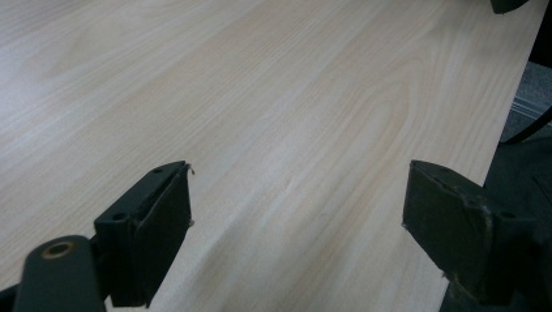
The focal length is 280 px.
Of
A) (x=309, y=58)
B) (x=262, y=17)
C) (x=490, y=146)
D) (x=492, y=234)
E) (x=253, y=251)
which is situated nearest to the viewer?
(x=492, y=234)

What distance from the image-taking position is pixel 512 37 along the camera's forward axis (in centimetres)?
21.9

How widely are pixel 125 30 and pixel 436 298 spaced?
9.60 inches

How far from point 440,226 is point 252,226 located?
76mm

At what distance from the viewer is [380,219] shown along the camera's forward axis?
132mm

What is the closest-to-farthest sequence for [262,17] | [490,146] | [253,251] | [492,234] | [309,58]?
[492,234], [253,251], [490,146], [309,58], [262,17]

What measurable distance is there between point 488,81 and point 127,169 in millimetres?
231

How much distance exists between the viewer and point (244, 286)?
0.11 meters

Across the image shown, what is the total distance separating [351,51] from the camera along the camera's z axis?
0.20m

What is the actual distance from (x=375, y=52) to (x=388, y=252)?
140 millimetres

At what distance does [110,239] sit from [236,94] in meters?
0.12

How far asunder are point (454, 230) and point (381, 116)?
4.20 inches

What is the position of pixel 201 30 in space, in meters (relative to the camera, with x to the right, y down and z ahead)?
(-0.054, -0.091, 0.206)

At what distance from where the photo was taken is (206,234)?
0.12m

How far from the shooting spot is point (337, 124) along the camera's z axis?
16.3cm

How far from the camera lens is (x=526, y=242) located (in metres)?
0.06

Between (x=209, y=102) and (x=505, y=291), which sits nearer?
(x=505, y=291)

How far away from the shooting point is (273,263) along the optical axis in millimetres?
119

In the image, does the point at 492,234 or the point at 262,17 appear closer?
the point at 492,234

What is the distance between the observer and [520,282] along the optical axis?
0.06 m

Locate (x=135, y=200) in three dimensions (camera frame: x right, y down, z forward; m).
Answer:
(-0.035, 0.011, 0.070)

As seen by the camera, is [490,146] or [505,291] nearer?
[505,291]

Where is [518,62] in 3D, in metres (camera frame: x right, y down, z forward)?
(0.175, -0.068, 0.203)
